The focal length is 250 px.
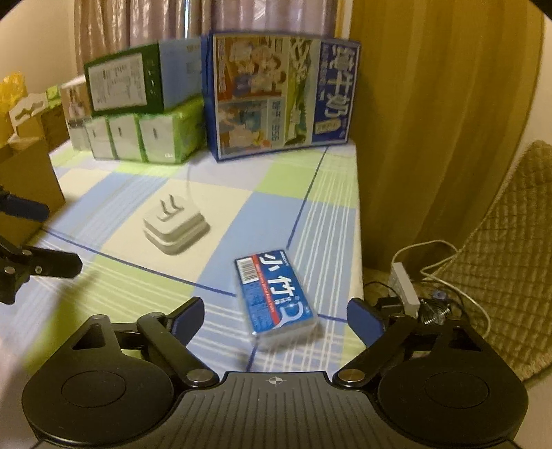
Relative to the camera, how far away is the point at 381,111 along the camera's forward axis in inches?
19.29

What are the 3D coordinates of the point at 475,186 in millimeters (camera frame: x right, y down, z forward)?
(552, -145, 543)

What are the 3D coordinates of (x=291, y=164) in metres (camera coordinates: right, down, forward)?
(0.028, -0.128, 0.434)

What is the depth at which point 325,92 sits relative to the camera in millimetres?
415

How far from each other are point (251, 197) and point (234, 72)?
201mm

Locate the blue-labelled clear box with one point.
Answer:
(274, 294)

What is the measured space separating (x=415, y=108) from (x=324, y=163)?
0.899 ft

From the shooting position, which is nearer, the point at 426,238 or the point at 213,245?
the point at 213,245

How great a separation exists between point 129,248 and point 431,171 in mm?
659

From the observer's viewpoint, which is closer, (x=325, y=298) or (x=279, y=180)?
(x=325, y=298)

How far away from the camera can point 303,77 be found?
38.1 cm

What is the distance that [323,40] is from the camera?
1.127 feet

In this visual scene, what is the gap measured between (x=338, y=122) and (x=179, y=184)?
0.326m

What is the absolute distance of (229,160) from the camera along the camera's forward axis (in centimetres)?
43.8

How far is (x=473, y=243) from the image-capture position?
532 millimetres

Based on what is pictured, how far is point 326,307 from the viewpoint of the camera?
235 millimetres

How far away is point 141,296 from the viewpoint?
232 mm

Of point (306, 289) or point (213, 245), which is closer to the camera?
point (306, 289)
